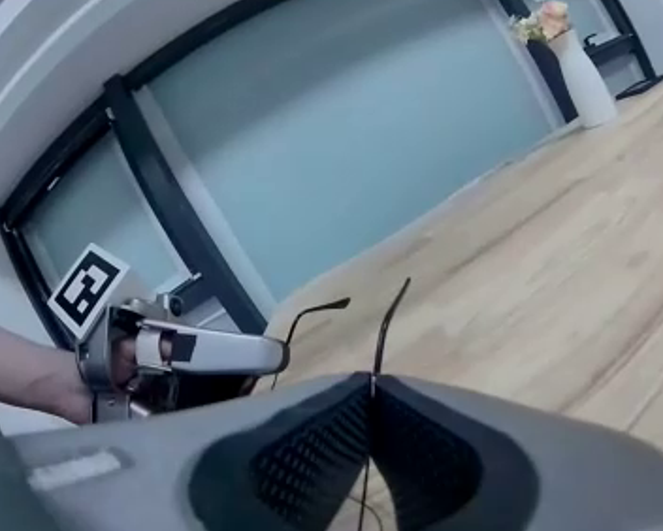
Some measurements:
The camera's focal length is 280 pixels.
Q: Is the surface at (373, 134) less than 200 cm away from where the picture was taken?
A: Yes
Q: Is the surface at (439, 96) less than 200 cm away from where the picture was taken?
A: Yes
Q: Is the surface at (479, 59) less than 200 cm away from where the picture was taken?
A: Yes
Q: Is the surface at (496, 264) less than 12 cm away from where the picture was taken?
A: No
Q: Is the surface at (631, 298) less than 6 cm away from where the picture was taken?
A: No
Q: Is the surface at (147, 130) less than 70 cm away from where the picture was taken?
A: No
